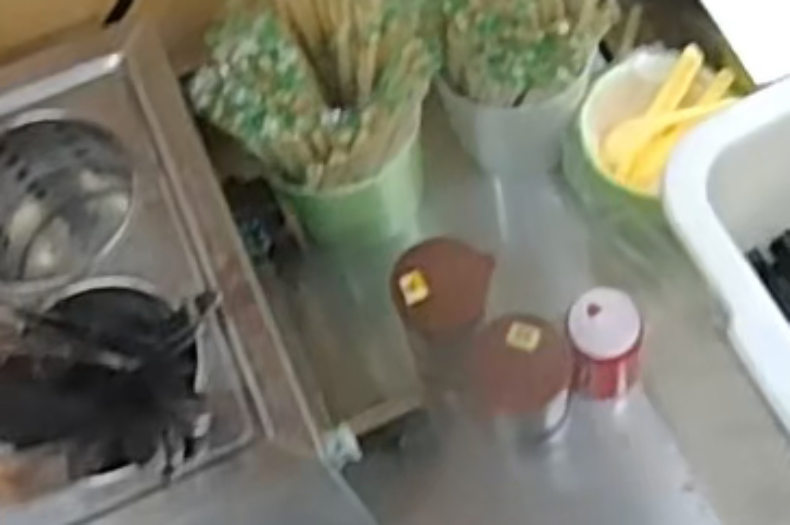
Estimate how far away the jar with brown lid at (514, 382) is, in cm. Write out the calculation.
Endpoints: (525, 315), (525, 449)
True size ≈ 8.4 cm
Size in pixels = 449 − 315 = 134 px
Focal length ≈ 1210 px
Distance from the camera = focal length × true size ÷ size in pixels = 1210 × 8.4 ÷ 134 = 75.9 cm
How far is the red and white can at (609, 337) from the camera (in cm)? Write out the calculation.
Endpoints: (604, 286), (604, 401)
True size ≈ 7.3 cm
Size in pixels = 401 − 286 = 115 px
Distance from the camera = focal length × true size ÷ size in pixels = 1210 × 7.3 ÷ 115 = 76.8 cm
